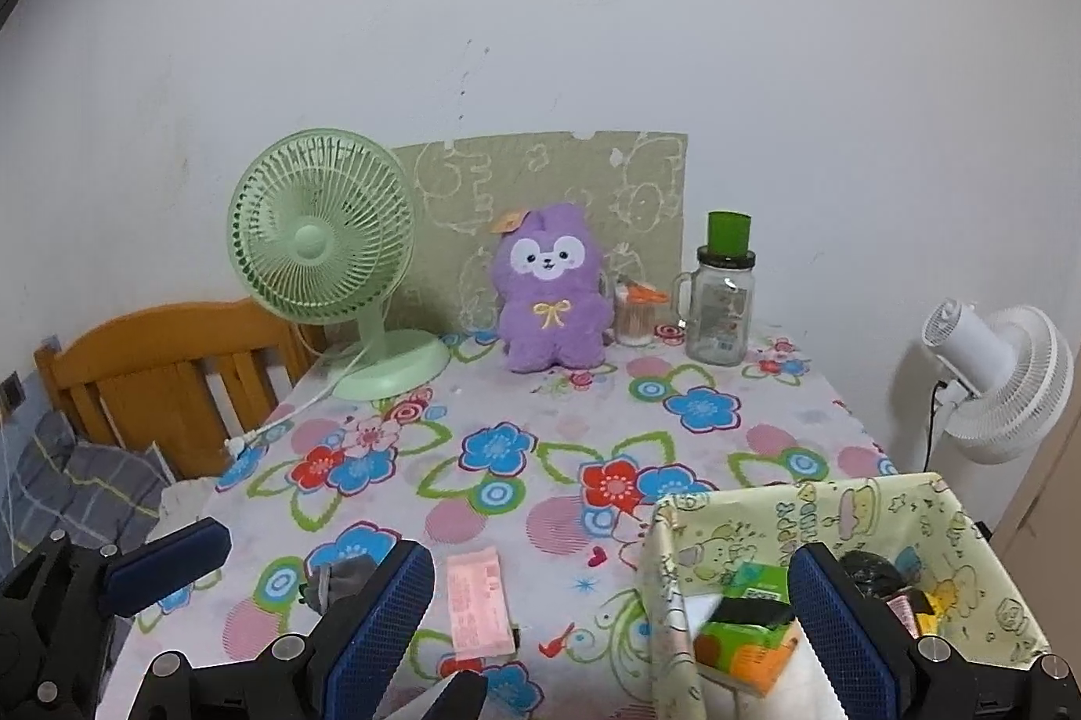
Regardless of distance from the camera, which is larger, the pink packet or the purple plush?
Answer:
purple plush
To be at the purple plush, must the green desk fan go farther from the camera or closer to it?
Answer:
farther
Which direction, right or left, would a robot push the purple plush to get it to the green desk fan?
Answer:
left
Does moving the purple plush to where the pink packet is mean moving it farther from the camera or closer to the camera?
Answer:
closer
